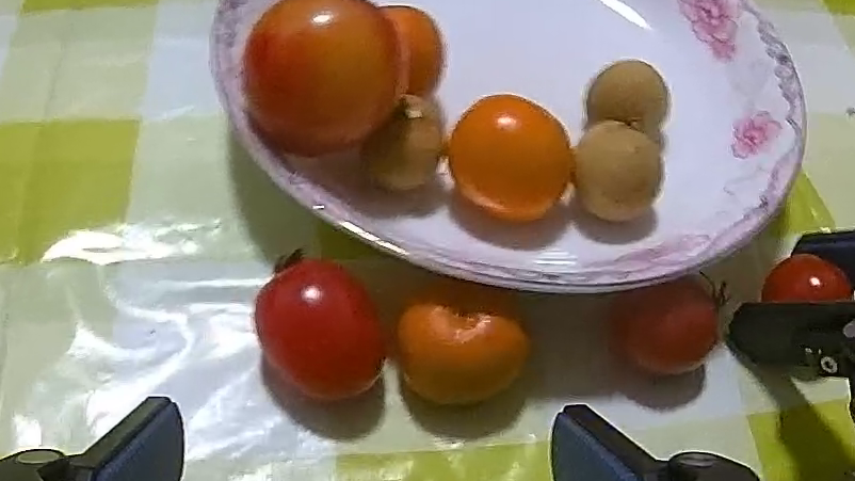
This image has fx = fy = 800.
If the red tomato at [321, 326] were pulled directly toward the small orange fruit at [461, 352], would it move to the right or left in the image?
right
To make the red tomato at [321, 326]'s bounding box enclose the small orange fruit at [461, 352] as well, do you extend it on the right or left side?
right
